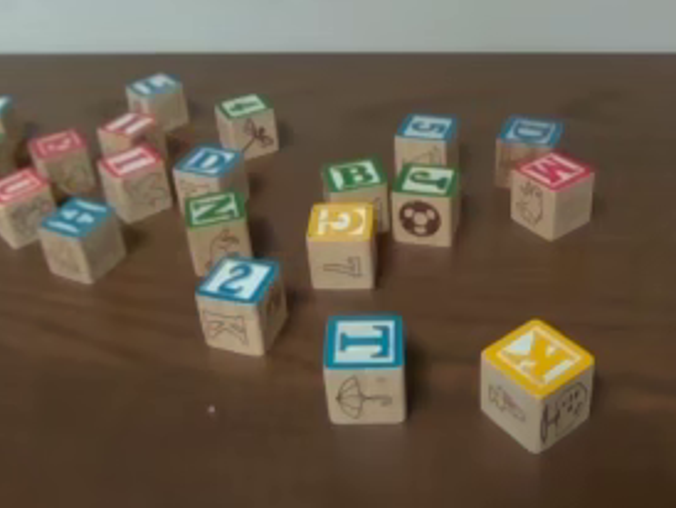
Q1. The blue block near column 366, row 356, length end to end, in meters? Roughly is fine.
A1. 0.04 meters

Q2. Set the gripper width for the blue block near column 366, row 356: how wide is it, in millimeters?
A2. 29 millimeters

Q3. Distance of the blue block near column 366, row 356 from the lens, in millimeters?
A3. 303 millimeters

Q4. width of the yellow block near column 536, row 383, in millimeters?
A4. 45 millimeters

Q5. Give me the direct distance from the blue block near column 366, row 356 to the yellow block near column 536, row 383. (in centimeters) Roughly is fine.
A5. 6 centimeters

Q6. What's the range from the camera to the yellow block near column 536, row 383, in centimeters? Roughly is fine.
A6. 28 centimeters

